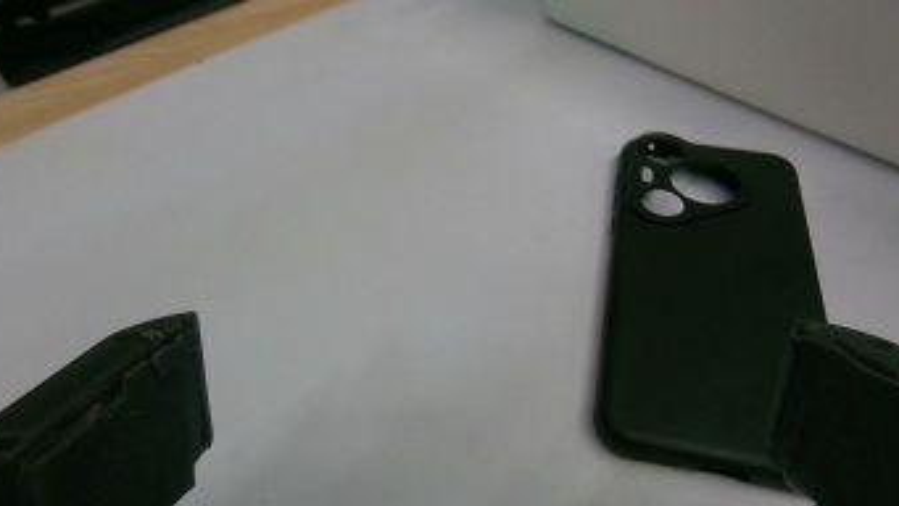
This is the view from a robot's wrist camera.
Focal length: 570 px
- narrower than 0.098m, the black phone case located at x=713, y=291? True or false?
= true
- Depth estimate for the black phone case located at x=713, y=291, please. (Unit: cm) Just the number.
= 21.1
